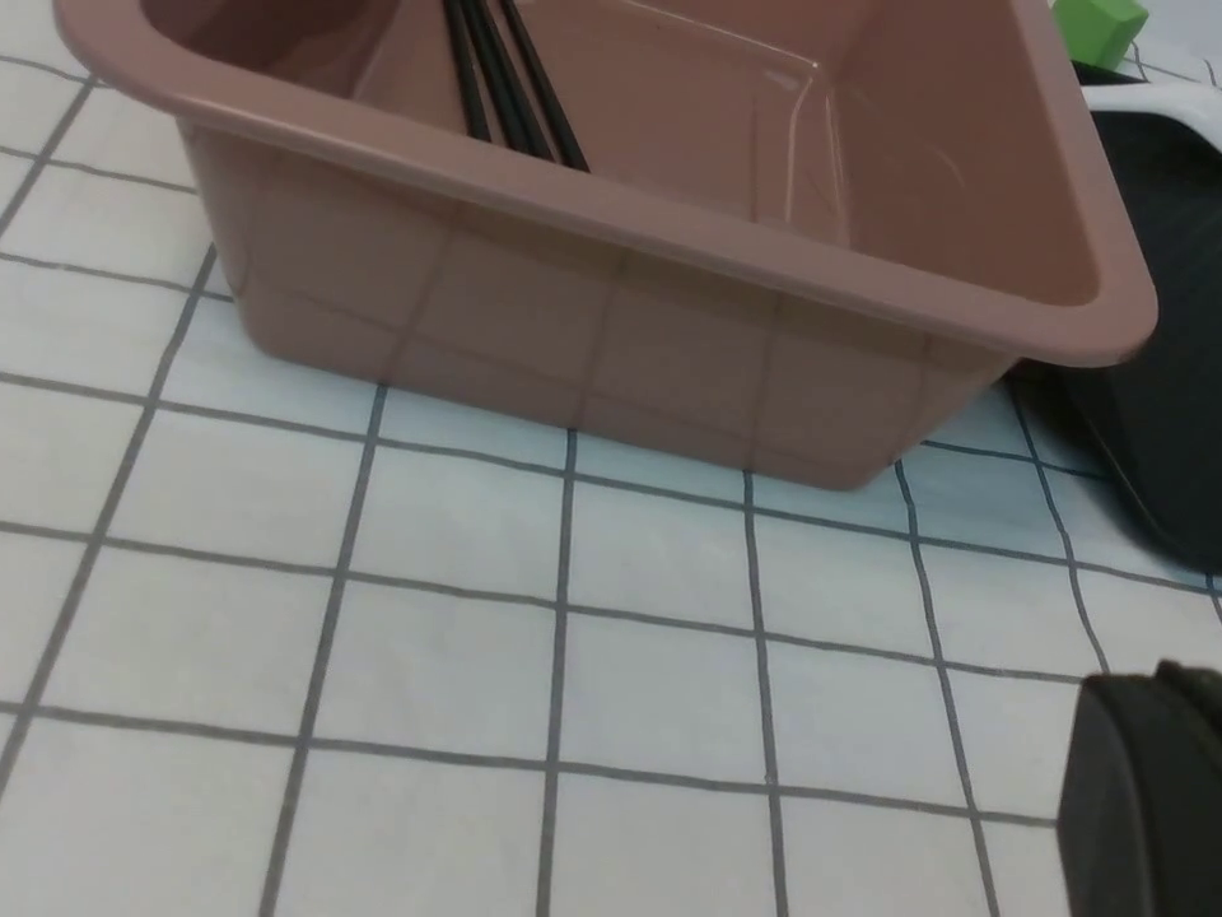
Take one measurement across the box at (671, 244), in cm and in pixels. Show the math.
True size: about 20.6 cm
Edges: (214, 244), (1138, 244)
Size in pixels = 1138 - 214 = 924 px
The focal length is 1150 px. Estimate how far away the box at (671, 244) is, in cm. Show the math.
Distance from the camera = focal length * true size / size in pixels = 1150 * 20.6 / 924 = 25.6 cm
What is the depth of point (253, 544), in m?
0.242
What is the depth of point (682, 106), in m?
0.420
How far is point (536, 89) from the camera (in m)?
0.391
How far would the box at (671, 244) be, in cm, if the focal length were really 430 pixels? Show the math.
Distance from the camera = focal length * true size / size in pixels = 430 * 20.6 / 924 = 9.6 cm
